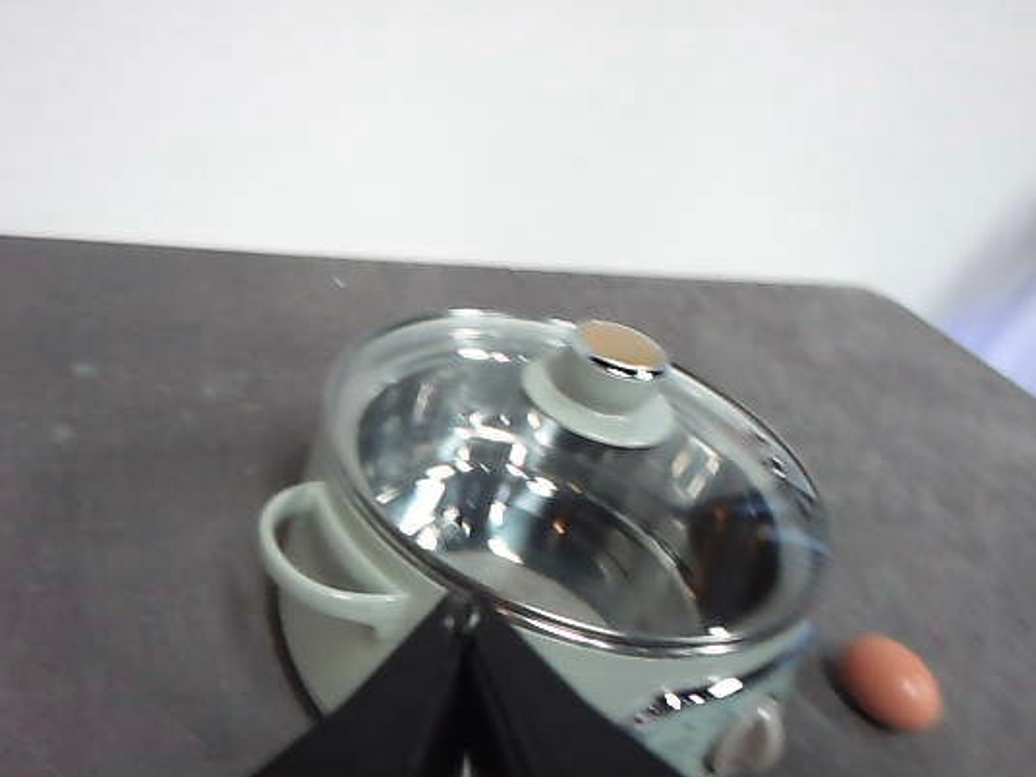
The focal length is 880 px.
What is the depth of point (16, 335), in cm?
60.6
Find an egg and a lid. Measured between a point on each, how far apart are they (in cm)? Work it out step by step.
Egg: pixel (888, 681), depth ≈ 49.4 cm
Lid: pixel (532, 478), depth ≈ 51.0 cm
Offset in the image plane ≈ 22.7 cm
Depth offset = 51.0 - 49.4 = 1.6 cm
Total distance = sqrt(offset in the image plane^2 + depth offset^2) = sqrt(22.7^2 + 1.6^2) = 22.8 cm
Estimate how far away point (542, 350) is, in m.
0.490
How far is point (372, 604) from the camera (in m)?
0.321
